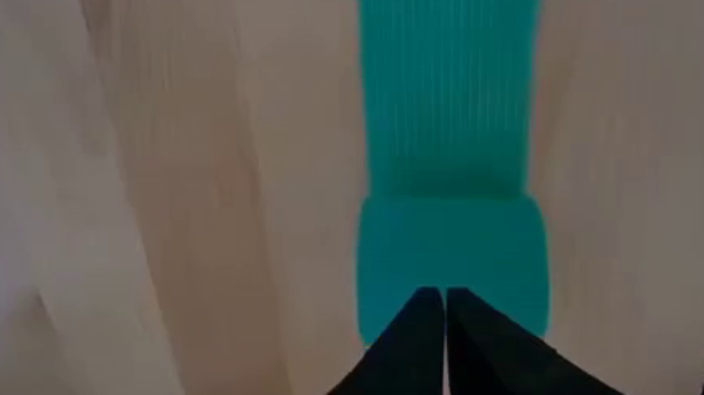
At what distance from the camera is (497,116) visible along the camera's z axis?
0.503 feet

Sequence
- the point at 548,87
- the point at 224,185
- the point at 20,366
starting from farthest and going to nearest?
the point at 20,366
the point at 224,185
the point at 548,87

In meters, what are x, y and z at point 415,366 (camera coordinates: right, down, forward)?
(0.008, 0.022, 0.068)

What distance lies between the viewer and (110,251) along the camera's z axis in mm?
182

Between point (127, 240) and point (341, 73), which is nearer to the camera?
point (341, 73)

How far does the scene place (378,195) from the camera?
16.5cm

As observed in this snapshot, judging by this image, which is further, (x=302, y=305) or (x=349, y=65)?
(x=302, y=305)

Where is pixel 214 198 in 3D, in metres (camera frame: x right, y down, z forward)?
(-0.044, 0.000, 0.172)

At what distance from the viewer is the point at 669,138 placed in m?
0.151

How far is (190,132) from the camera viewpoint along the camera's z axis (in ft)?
0.537

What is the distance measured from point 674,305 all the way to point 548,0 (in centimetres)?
11.4

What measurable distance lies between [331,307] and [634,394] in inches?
4.77

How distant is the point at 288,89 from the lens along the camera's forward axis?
6.14 inches

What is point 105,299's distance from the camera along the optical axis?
190 mm

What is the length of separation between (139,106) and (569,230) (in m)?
0.140

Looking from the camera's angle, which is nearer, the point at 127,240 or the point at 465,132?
the point at 465,132

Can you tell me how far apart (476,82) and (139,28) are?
0.319 ft

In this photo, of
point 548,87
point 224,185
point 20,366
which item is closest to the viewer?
point 548,87

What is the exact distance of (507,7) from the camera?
0.142 meters

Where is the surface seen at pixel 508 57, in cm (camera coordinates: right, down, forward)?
(4.5, -4.0, 14.7)

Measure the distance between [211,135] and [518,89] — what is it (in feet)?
0.306

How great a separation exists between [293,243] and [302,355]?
4.7cm

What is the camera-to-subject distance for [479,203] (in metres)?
0.159
